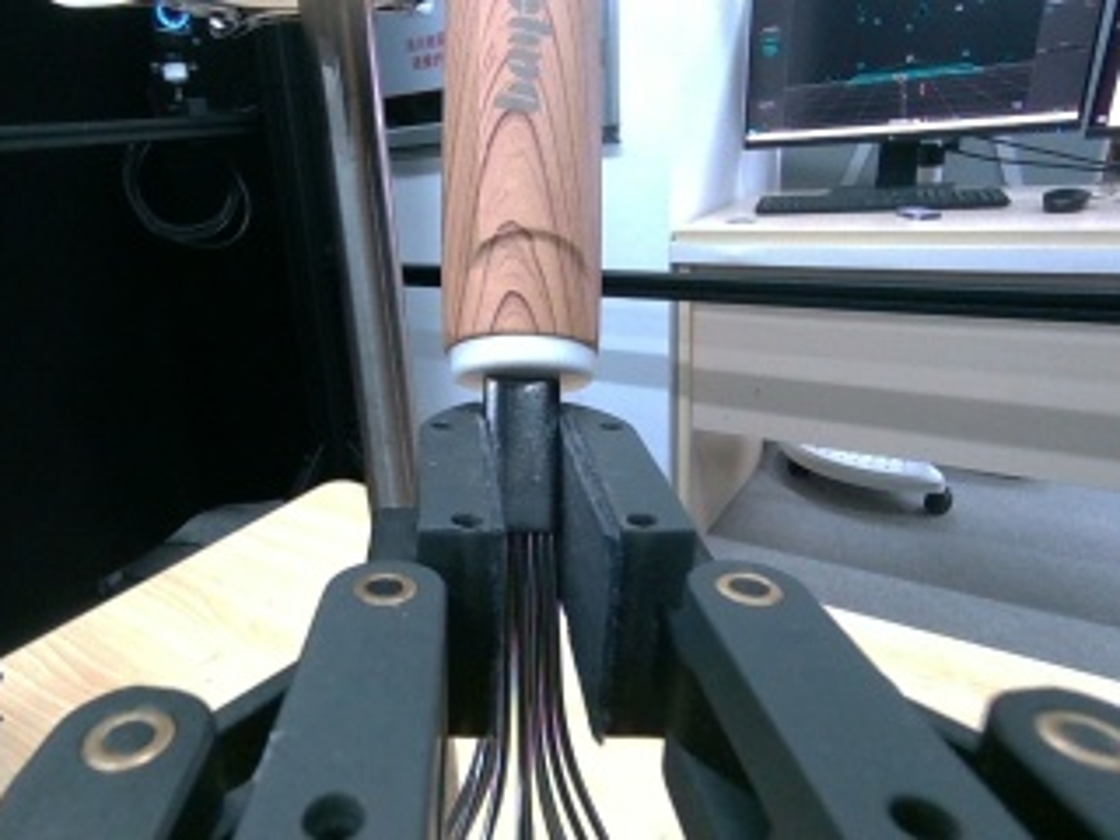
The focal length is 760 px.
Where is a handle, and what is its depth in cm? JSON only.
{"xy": [519, 43], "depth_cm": 10.6}
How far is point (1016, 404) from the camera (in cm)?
123.6
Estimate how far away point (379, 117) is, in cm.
19.8
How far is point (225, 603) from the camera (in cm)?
63.9
